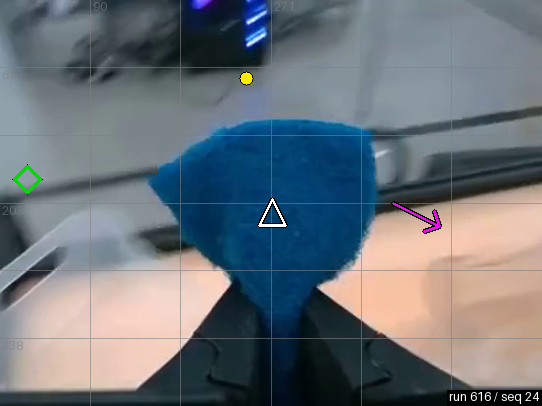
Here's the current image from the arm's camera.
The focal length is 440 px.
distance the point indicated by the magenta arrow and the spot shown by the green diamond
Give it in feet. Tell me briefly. About 5.4 ft apart.
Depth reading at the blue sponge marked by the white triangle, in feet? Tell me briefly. It's roughly 0.3 ft from the lens.
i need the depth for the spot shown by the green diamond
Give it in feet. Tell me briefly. The depth is 5.4 ft.
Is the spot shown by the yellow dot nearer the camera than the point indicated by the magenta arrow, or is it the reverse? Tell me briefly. The point indicated by the magenta arrow is the nearer one.
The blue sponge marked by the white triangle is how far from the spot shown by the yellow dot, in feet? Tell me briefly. Just about 7.7 ft.
